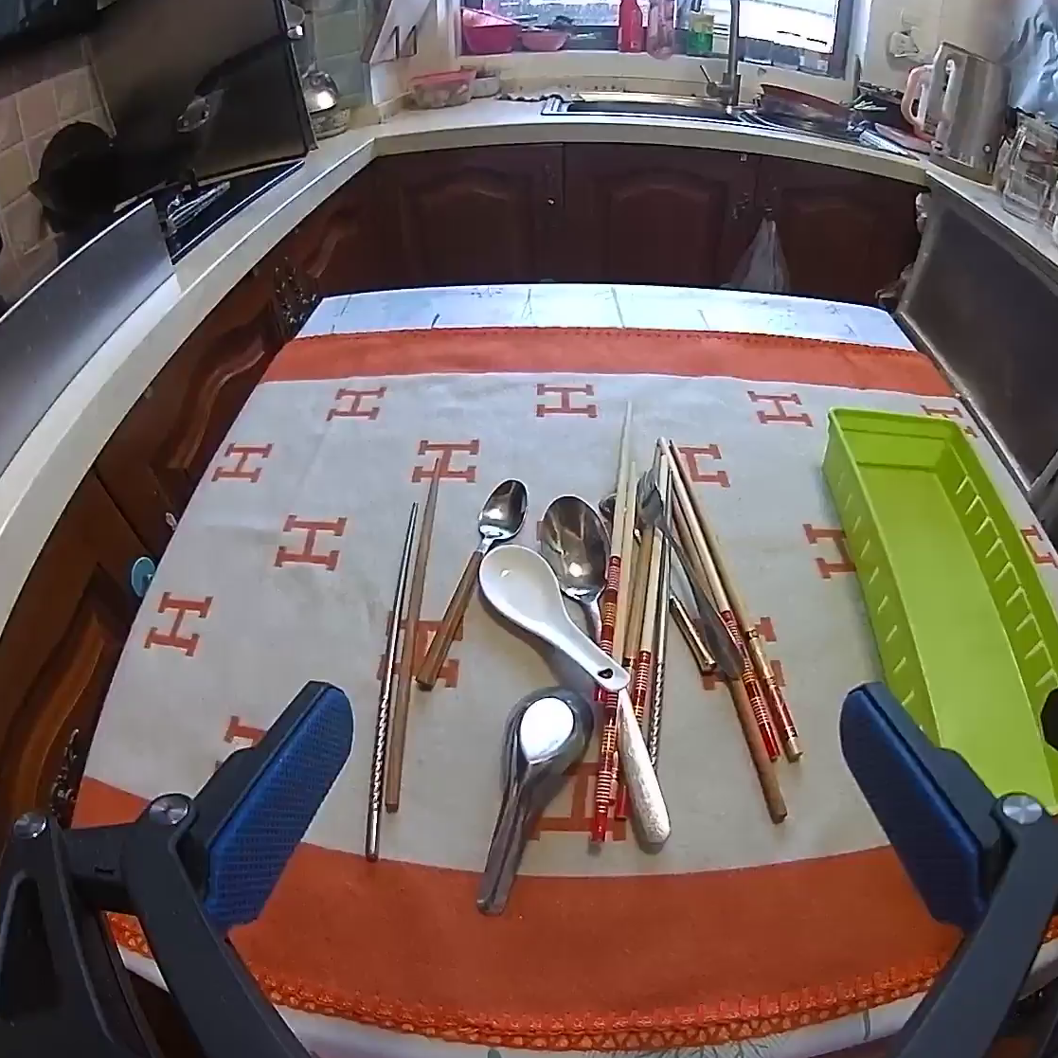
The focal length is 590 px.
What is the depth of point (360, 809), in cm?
24.1
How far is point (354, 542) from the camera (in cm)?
35.4
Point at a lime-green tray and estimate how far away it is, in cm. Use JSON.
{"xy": [973, 651], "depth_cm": 30.5}
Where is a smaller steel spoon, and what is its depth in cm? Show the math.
Position in the image: (573, 535)
Endpoints: (557, 581), (608, 553)
Apparent size = sqrt((608 - 557)**2 + (581 - 553)**2) = 58 px
Physical size ~ 3.4 cm
Distance = focal length * physical size / apparent size = 590 * 3.4 / 58 = 34.6 cm
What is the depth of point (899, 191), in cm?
94.5
